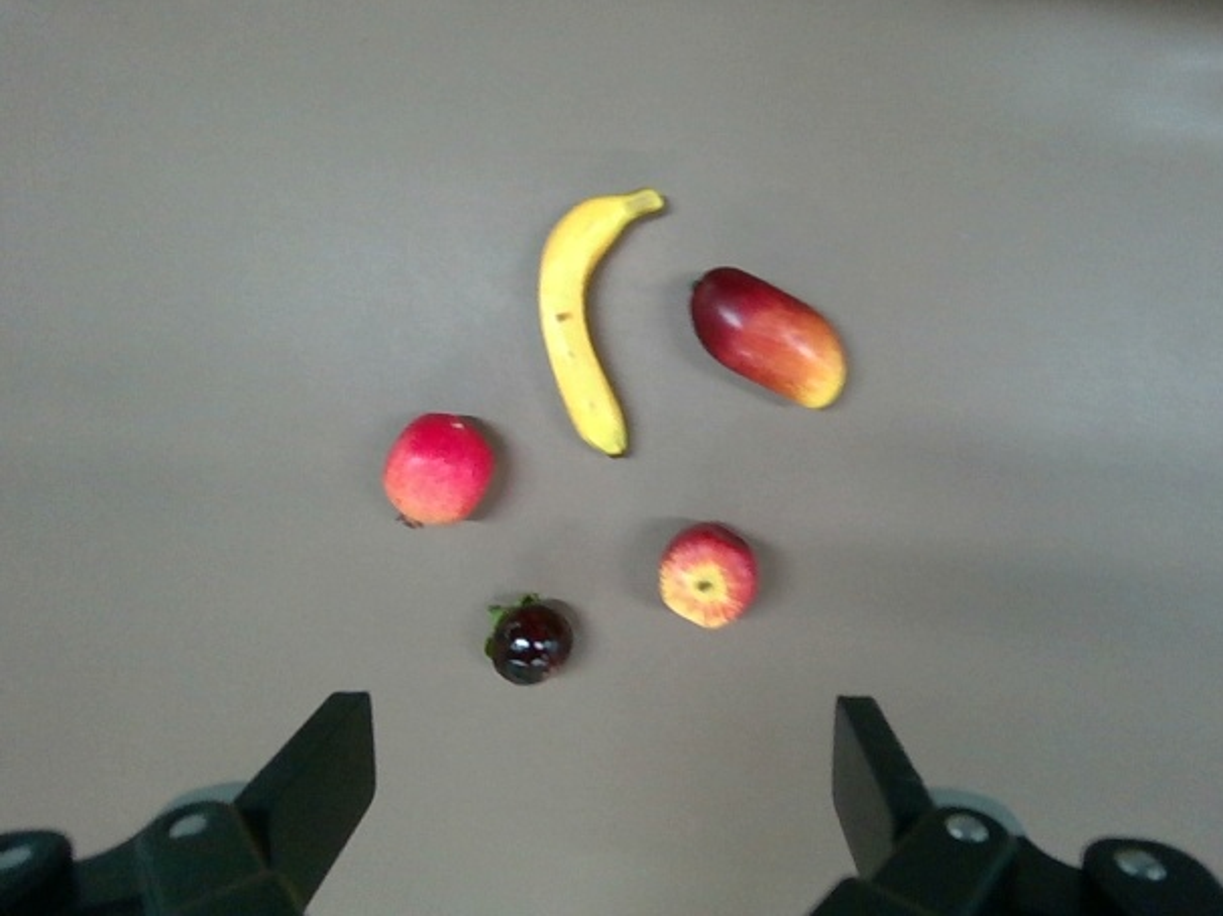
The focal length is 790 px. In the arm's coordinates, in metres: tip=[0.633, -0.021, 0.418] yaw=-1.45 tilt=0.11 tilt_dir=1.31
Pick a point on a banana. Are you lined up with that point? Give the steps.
Banana: pixel (580, 319)
Going straight down, the gripper lands at: (699, 496)
Error right in the picture ≈ -0.080 m
Error up in the picture ≈ 0.131 m
Picture right, in the arm's axes = (cos(yaw), sin(yaw)) = (cos(-1.45), sin(-1.45)) = (0.121, -0.993)
Picture up, in the arm's axes = (-sin(yaw), cos(yaw)) = (0.993, 0.121)
Move = error right · picture right + error up · picture up = -0.080 · (0.121, -0.993) + 0.131 · (0.993, 0.121) = (0.120, 0.095) m
Target = tip + move = (0.633, -0.021) + (0.120, 0.095) = (0.753, 0.074) m
Length of the move = √(0.120² + 0.095²) = 0.153 m
Lined up (within 0.02 m)? 0.153 ≥ 0.02, so no
